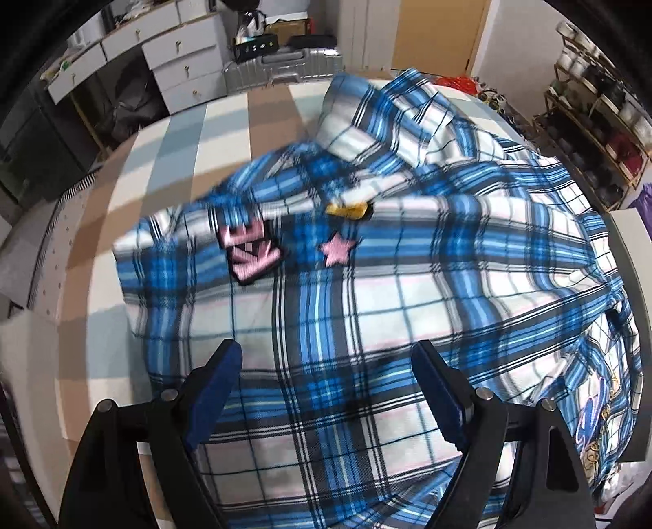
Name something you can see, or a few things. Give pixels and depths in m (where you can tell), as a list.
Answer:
- checked bed (171,163): 0.232 m
- large blue-and-white plaid shirt (367,285)

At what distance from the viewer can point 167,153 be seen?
24.0 centimetres

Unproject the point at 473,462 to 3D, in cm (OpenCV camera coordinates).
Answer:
(3.7, 4.6, 4.2)

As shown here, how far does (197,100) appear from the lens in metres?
0.840

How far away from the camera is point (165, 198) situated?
211 mm

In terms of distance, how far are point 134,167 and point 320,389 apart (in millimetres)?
338

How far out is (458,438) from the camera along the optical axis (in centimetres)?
6.1

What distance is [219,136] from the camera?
0.246 meters

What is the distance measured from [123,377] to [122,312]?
0.194 ft

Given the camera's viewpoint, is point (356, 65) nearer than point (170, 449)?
No

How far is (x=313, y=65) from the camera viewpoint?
0.672m

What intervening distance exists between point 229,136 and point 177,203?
10.5cm

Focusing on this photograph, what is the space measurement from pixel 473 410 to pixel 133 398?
0.224 metres

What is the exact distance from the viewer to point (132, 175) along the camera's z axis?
0.744ft

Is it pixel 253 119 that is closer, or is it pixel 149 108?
pixel 253 119

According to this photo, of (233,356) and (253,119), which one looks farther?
(253,119)

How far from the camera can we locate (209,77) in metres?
0.752

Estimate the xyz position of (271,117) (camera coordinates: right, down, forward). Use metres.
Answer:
(-0.067, -0.199, 0.259)
